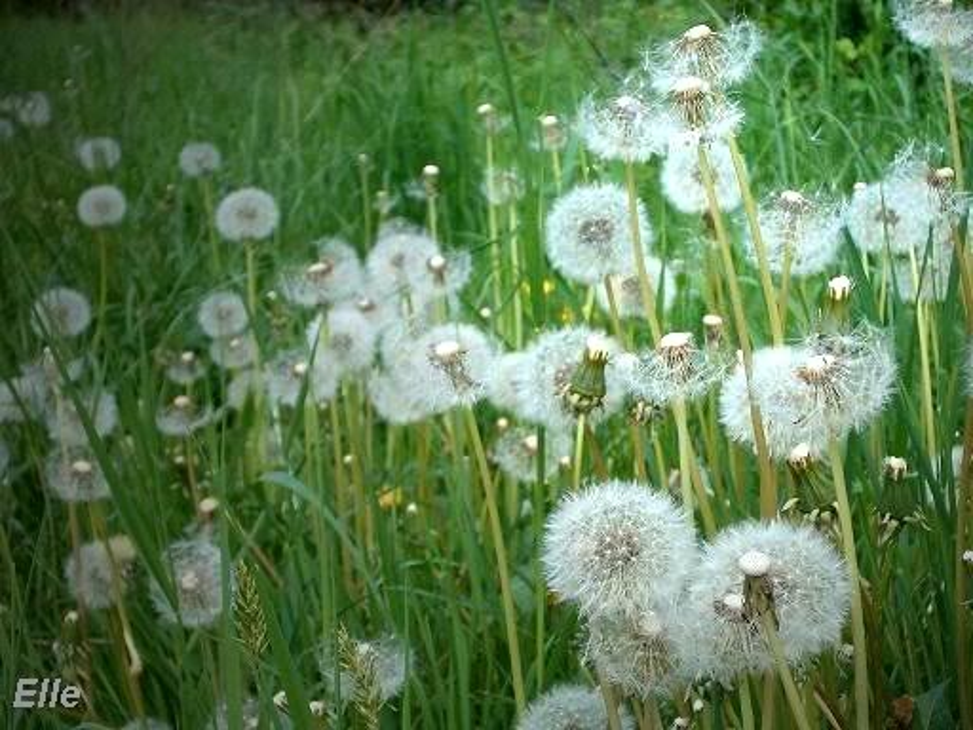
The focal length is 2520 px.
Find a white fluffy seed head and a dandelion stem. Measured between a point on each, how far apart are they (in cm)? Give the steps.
White fluffy seed head: pixel (618, 548), depth ~ 75.4 cm
Dandelion stem: pixel (745, 339), depth ~ 80.2 cm
Difference in the image plane ~ 7.6 cm
Depth difference = 80.2 - 75.4 = 4.8 cm
Total distance = sqrt(difference in the image plane**2 + depth difference**2) = sqrt(7.6**2 + 4.8**2) = 9.0 cm
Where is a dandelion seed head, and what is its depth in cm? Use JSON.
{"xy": [789, 592], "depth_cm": 74.5}
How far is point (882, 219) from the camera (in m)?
1.012
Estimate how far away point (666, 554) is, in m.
0.752
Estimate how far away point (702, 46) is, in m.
0.818
